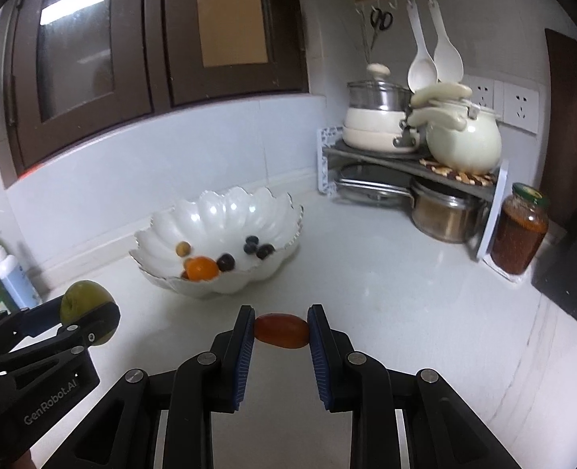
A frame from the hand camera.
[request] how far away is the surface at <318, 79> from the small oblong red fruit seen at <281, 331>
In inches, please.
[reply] I get 25.0 in.
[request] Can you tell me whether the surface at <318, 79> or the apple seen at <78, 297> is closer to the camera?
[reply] The closer one is the apple seen at <78, 297>.
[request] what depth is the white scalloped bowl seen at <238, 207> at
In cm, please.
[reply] That's 48.8 cm.
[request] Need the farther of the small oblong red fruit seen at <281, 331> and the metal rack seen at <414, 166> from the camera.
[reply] The metal rack is further.
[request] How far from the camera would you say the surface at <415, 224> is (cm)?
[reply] Its depth is about 46.0 cm.
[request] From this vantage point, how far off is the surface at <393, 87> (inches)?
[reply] The camera is 15.1 in from the surface at <393, 87>.
